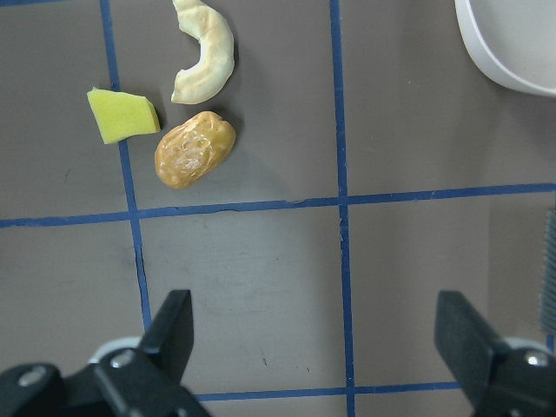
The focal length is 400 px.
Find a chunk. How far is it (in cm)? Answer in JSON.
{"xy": [194, 149], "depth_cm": 39.8}
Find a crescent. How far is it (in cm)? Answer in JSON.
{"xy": [204, 54], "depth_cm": 40.3}
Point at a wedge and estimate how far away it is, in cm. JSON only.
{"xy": [124, 115], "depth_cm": 41.4}
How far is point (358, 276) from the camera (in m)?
0.460
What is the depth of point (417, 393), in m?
0.473
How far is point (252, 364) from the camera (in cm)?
47.6
